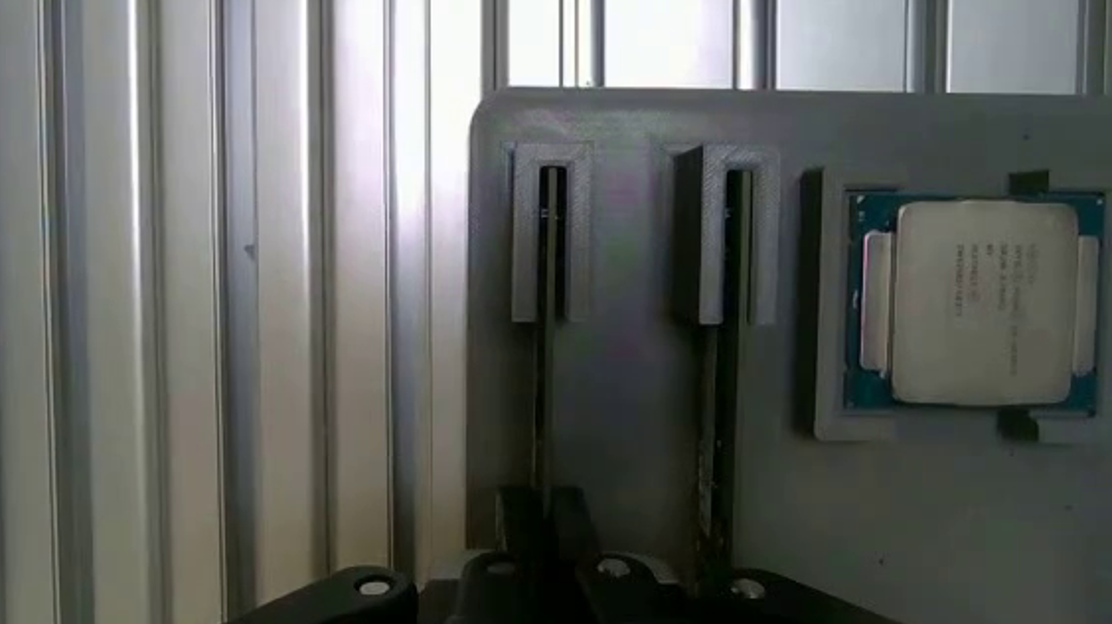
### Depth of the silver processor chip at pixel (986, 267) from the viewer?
0.162 m.

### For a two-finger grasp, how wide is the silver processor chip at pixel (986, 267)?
0.039 m.

